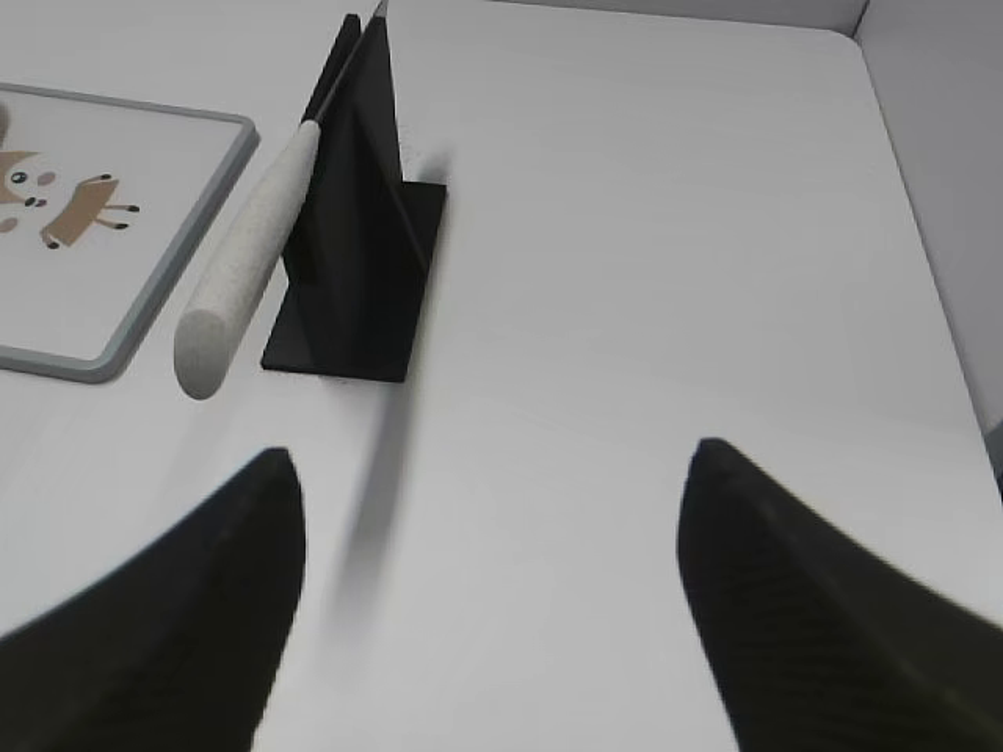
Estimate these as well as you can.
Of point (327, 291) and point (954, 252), point (954, 252) is lower.
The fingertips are 237 mm off the table.
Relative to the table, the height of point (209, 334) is 145 mm.
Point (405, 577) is 0 mm above the table.
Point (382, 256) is 22 mm above the table.
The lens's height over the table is 349 mm.
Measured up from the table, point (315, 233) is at 106 mm.
